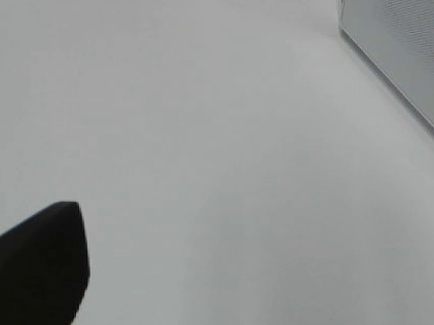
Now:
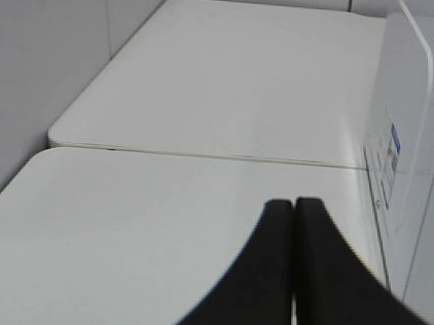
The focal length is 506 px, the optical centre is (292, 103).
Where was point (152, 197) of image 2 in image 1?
out of view
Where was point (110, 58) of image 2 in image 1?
out of view
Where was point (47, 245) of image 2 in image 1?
out of view
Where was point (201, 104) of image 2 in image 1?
out of view
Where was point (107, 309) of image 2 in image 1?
[137, 13]
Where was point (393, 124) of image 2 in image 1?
out of view
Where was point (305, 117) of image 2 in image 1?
out of view
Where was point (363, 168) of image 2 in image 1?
out of view
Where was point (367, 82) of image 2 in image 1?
out of view
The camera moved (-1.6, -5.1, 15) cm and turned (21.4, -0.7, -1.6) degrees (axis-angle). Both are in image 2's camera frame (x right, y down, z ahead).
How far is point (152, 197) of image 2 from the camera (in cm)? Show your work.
In image 1: out of view, so can't triangulate
Estimated depth: about 50.8 cm
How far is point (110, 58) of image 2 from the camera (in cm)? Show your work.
In image 1: out of view, so can't triangulate
Estimated depth: about 75.1 cm
